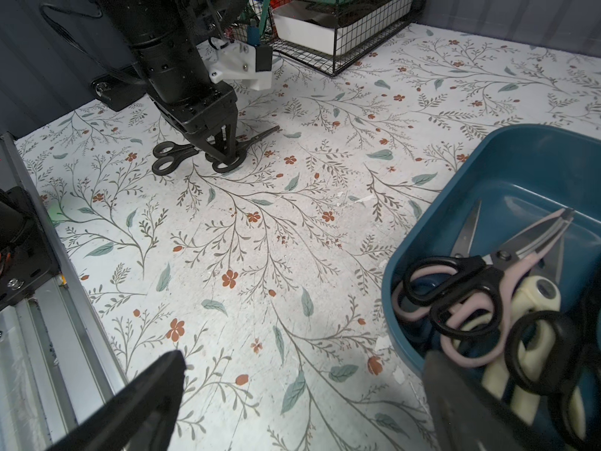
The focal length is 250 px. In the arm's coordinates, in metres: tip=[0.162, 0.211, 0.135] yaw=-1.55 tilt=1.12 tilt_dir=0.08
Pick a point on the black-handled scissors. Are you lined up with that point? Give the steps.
Black-handled scissors: at (576, 354)
Going straight down, the gripper lands at: (327, 397)
Offset right in the image ~ 0.173 m
Offset up in the image ~ 0.021 m
Image right, in the arm's axes = (cos(yaw), sin(yaw)) = (cos(-1.55), sin(-1.55)) = (0.021, -1.000)
Image up, in the arm's axes = (-sin(yaw), cos(yaw)) = (1.000, 0.021)
Move = offset right * image right + offset up * image up = 0.173 * (0.021, -1.000) + 0.021 * (1.000, 0.021) = (0.025, -0.173) m
Target = tip + move = (0.162, 0.211) + (0.025, -0.173) = (0.187, 0.038) m
Length of the move = sqrt(0.025**2 + (-0.173)**2) = 0.175 m
Lined up (within 0.02 m)? 0.175 >= 0.02, so no
